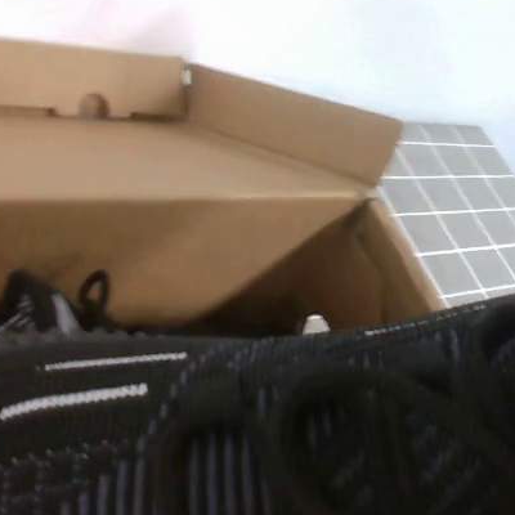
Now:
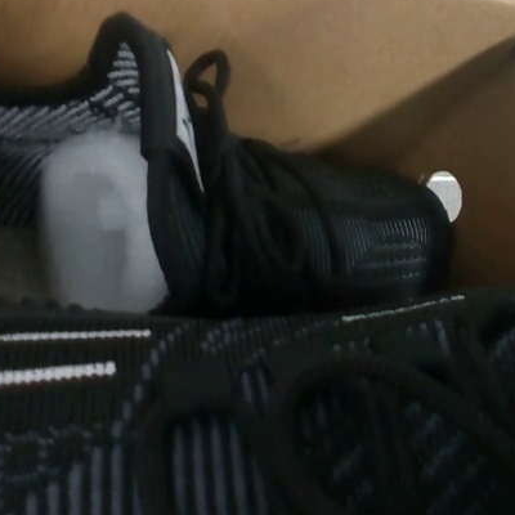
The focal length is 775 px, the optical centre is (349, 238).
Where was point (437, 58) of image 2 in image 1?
[285, 238]
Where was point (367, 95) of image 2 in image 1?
[236, 271]
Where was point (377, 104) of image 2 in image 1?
[247, 275]
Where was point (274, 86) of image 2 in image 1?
[157, 278]
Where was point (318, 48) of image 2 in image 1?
[186, 248]
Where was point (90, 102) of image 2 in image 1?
[8, 322]
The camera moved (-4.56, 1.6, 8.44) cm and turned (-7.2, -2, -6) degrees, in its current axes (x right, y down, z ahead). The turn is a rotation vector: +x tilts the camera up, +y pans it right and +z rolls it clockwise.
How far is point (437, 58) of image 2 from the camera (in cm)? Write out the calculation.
Same point in image 1: (285, 238)
Lens distortion: small
With the camera's turn undone = (285, 238) rotated by (7.2, 2, 6) degrees = (317, 135)
Shift in x = 317 - 437 = -120 px
Pixels from centre = 317 - 349 = -32 px
Depth = (focal length * move right - pixels from centre * move ahead) / shift = (775 * (-4.56) - (-32) * 8.44) / (-120) = (-3534 - (-270.08)) / (-120) = -3263.92 / (-120) = 27.2 cm
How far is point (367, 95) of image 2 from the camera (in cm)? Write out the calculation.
Same point in image 1: (236, 271)
Lens distortion: small
With the camera's turn undone = (236, 271) rotated by (7.2, 2, 6) degrees = (265, 163)
Shift in x = 265 - 367 = -102 px
Pixels from centre = 265 - 349 = -84 px
Depth = (focal length * move right - pixels from centre * move ahead) / shift = (775 * (-4.56) - (-84) * 8.44) / (-102) = (-3534 - (-708.96)) / (-102) = -2825.04 / (-102) = 27.7 cm
